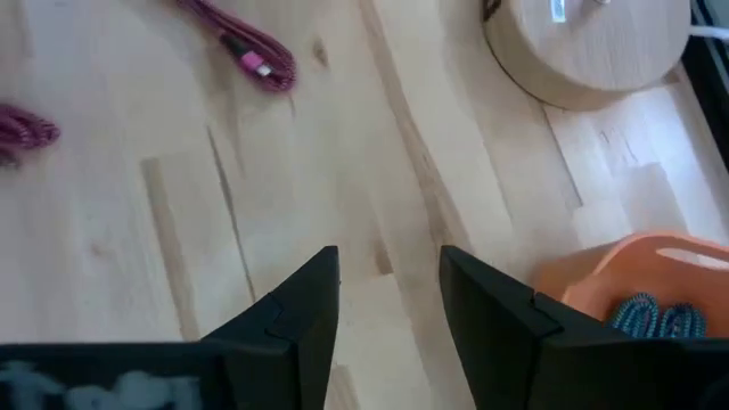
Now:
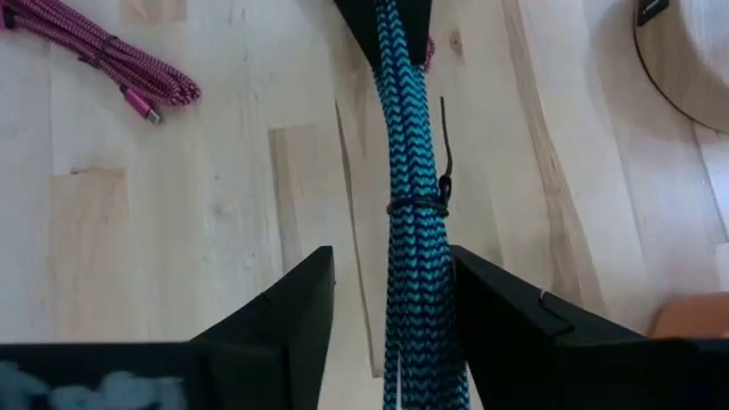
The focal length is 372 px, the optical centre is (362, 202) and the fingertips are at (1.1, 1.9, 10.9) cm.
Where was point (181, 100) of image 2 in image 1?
[36, 143]
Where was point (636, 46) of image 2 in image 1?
[485, 38]
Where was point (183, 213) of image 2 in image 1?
[57, 259]
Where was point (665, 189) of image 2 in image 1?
[526, 166]
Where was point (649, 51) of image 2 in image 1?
[496, 43]
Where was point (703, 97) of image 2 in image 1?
[542, 82]
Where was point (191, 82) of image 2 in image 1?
[46, 123]
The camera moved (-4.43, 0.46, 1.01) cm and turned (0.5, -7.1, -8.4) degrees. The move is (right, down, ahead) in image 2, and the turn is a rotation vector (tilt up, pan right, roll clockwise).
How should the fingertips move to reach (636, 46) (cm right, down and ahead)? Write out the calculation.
Same point in image 1: (485, 38)
Lens distortion: small
Without the rotation = (485, 38) rotated by (-0.5, 7.1, 8.4) degrees = (562, 57)
Shift in x = 562 - 636 = -74 px
Pixels from centre = 562 - 362 = 200 px
Depth = (focal length × move right - pixels from centre × move ahead) / shift = (372 × (-4.43) - 200 × 1.01) / (-74) = (-1647.96 - 202) / (-74) = -1849.96 / (-74) = 25.0 cm
Right of the camera ≈ 18.7 cm
Down from the camera ≈ -10.7 cm
Offset = (right, down, depth) - fingertips = (18.7, -10.7, 25.0) - (1.1, 1.9, 10.9) = (17.6, -12.6, 14.1) cm
Would closing now pinch that exact spot? no
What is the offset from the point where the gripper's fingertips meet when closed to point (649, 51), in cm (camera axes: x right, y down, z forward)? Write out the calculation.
Same point in image 1: (496, 43)
Lens distortion: small
Without the rotation = (496, 43) rotated by (-0.5, 7.1, 8.4) degrees = (573, 63)
Shift in x = 573 - 649 = -76 px
Pixels from centre = 573 - 362 = 211 px
Depth = (focal length × move right - pixels from centre × move ahead) / shift = (372 × (-4.43) - 211 × 1.01) / (-76) = (-1647.96 - 213.11) / (-76) = -1861.07 / (-76) = 24.5 cm
Right of the camera ≈ 19.2 cm
Down from the camera ≈ -10.1 cm
Offset = (right, down, depth) - fingertips = (19.2, -10.1, 24.5) - (1.1, 1.9, 10.9) = (18.1, -12.0, 13.6) cm
Would closing now pinch that exact spot? no
